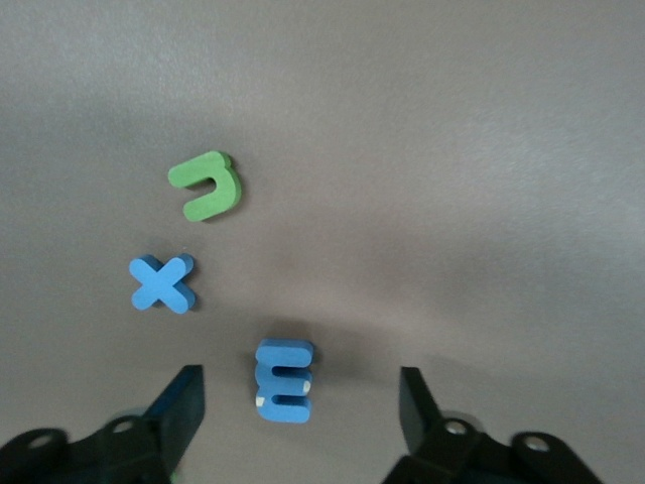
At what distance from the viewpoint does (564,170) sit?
15.3 centimetres

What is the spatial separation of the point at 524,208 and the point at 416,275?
0.05 m

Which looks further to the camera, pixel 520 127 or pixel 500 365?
pixel 500 365

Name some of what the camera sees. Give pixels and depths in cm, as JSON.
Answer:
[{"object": "brown tabletop", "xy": [455, 152], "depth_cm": 15.3}]

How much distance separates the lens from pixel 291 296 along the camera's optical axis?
168mm

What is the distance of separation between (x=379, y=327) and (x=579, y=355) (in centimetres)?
8.8

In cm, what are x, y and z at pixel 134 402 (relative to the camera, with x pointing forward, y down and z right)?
(18.1, 7.3, -8.9)

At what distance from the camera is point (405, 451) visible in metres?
0.18

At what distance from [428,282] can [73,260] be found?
0.502 feet

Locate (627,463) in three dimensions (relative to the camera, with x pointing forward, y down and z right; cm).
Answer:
(17.7, 9.9, 13.7)

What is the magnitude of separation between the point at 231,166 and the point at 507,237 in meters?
0.12

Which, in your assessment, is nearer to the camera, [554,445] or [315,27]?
[554,445]

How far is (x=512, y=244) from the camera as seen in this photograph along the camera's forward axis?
0.16 metres

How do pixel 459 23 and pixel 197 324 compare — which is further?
pixel 197 324

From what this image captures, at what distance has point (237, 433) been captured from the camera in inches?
7.18

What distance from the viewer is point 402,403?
0.15 meters

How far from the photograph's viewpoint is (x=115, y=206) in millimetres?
162

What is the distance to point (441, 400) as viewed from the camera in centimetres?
17.5
